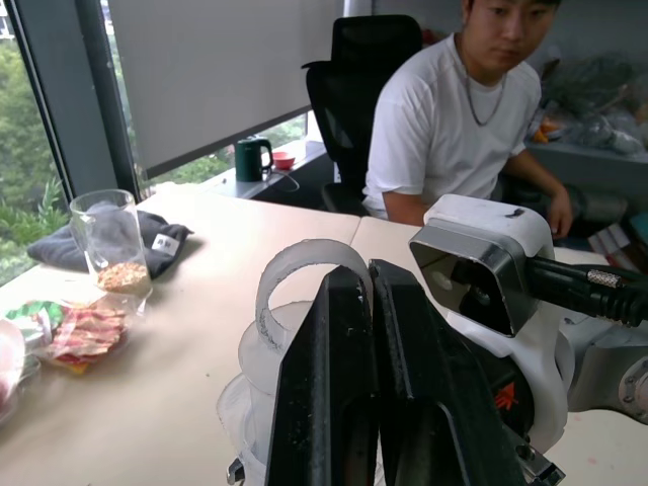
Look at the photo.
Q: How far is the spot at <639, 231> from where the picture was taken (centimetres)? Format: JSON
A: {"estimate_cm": 127.4}
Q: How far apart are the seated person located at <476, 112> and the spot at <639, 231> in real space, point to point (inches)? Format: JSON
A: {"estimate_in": 32.0}
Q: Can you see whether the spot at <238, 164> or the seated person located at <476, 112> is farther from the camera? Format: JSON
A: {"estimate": "spot at <238, 164>"}
